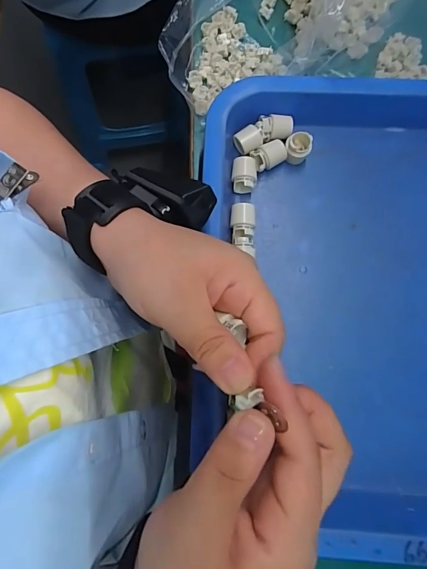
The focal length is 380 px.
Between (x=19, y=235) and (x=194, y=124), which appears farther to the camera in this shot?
(x=194, y=124)

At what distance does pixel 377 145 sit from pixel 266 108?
10.8 cm

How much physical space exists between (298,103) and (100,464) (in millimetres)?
297

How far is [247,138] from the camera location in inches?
12.32

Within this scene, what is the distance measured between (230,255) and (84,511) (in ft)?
0.472

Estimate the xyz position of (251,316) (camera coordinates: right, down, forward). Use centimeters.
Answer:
(1.9, 1.5, 19.8)

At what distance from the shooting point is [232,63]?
0.331 m

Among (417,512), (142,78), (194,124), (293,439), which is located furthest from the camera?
(142,78)

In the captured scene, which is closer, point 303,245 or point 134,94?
point 303,245

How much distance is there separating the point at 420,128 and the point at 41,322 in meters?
0.350

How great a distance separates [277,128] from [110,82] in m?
0.639

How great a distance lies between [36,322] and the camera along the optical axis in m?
0.181

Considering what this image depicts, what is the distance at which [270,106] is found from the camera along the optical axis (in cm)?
31.2

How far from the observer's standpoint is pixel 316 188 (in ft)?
1.081

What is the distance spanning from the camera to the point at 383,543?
10.72 inches

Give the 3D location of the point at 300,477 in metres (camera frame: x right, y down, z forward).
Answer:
(0.035, 0.077, 0.172)

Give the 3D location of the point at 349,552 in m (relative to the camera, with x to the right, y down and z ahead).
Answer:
(0.083, 0.163, 0.270)

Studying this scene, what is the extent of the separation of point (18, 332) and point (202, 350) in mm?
86

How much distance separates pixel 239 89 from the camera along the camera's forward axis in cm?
29.9

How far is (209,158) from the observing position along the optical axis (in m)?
0.314

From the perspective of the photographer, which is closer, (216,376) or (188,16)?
(216,376)

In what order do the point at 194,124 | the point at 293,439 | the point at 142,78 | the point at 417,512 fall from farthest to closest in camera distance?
the point at 142,78 > the point at 194,124 > the point at 417,512 > the point at 293,439

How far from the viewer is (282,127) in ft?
1.044
